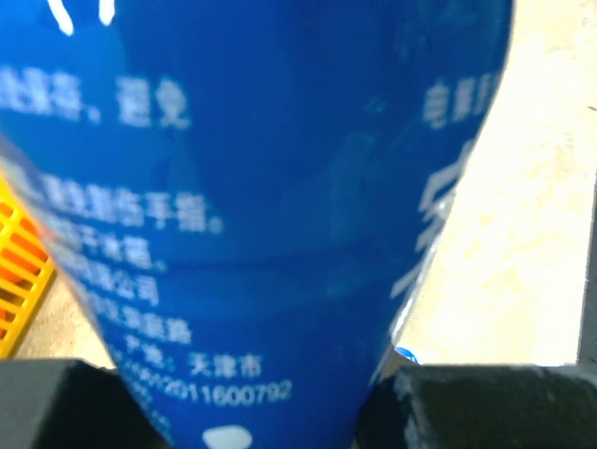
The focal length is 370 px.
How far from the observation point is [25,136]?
42mm

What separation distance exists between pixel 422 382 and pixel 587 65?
378 mm

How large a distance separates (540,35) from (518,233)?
21.1 cm

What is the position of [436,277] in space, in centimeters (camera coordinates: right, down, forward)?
(9.4, 3.6, 25.1)

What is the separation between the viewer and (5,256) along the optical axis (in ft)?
1.01

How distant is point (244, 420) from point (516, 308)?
224mm

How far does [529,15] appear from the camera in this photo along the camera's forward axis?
35.1 cm

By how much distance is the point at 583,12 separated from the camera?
333mm

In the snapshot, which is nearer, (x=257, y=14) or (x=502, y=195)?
(x=257, y=14)

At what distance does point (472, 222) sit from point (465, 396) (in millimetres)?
249

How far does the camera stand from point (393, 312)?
0.194 feet

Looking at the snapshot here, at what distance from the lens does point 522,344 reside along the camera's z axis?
0.707 feet

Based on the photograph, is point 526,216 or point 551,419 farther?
point 526,216

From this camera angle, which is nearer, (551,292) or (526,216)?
(551,292)

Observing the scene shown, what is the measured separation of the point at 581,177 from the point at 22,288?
46.0cm

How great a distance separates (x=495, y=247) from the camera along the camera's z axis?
0.25 meters

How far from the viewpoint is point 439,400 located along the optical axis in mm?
39

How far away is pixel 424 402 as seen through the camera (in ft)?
0.13

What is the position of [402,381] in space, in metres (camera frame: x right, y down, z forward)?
(0.012, 0.018, 0.043)

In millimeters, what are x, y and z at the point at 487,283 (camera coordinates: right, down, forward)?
(124, 39, 239)

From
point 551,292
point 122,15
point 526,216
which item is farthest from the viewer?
point 526,216

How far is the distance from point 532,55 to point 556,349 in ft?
0.85

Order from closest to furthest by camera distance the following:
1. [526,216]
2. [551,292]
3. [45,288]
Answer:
[551,292]
[526,216]
[45,288]
